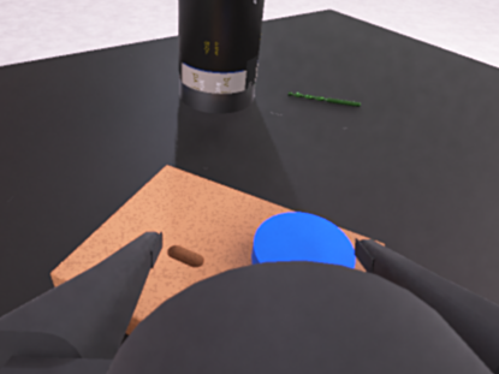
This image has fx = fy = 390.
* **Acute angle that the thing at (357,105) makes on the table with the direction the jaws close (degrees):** 11
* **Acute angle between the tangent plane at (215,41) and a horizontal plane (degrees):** 90
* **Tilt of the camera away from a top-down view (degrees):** 51
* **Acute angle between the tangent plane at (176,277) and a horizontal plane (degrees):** 0
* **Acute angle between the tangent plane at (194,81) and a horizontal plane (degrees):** 90
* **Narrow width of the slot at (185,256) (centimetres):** 0.7
